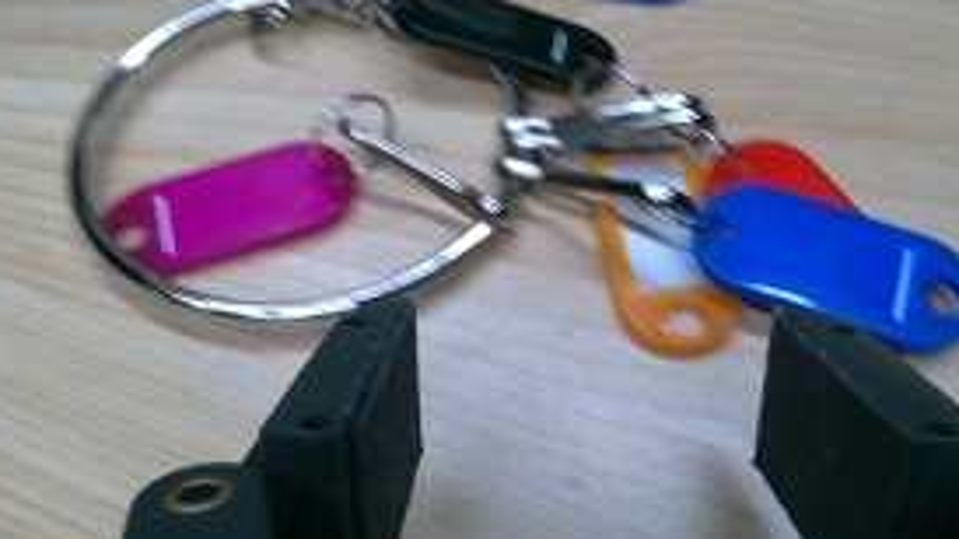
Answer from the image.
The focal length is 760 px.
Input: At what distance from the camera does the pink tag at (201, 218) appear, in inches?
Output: 5.4 inches
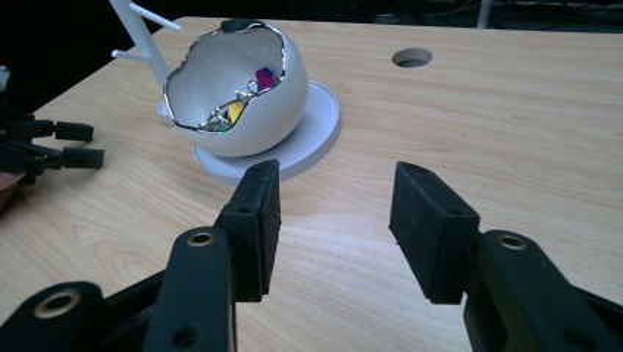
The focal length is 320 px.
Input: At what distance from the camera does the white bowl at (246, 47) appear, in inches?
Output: 13.0 inches
